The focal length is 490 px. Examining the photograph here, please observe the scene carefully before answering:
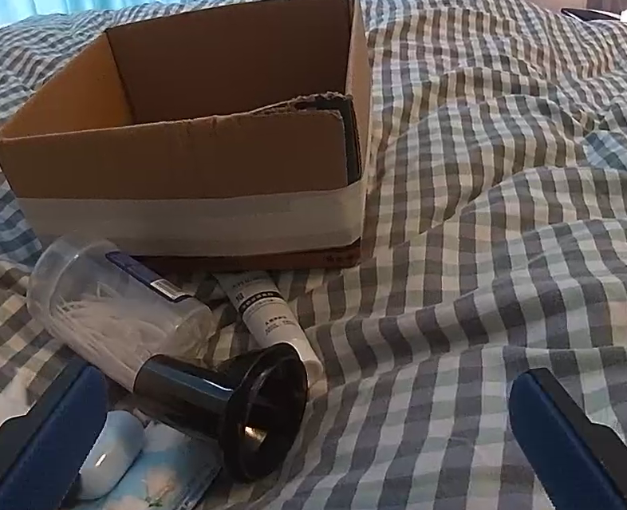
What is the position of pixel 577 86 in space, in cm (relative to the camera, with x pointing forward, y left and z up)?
(45.4, -28.6, 17.8)

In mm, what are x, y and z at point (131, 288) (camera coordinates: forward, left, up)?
(240, 93, -18)

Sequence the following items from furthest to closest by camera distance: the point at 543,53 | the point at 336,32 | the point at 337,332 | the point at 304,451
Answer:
the point at 543,53 > the point at 336,32 > the point at 337,332 > the point at 304,451

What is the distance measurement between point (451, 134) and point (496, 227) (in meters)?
0.130

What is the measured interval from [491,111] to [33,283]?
1.239ft

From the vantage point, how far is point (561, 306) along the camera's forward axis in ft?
0.617

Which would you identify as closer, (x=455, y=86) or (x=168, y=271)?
(x=168, y=271)

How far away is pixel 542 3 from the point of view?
1.677 m

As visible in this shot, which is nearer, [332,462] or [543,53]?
[332,462]

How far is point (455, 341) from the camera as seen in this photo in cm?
21.2

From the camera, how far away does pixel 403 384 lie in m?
0.199

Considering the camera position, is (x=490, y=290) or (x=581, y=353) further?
(x=490, y=290)

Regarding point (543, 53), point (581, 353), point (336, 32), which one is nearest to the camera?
point (581, 353)

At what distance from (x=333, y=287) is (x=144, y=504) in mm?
156

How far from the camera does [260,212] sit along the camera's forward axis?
264 mm

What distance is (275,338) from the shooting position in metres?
0.248

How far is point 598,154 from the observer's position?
1.074 ft

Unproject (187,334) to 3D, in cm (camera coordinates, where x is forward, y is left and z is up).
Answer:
(24.4, 6.4, -4.1)

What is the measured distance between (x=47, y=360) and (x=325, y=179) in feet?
0.589

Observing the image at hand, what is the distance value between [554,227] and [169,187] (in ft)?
0.710

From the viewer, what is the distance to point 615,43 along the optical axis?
54.0cm

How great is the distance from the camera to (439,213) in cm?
31.8

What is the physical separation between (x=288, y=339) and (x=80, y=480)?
122 millimetres
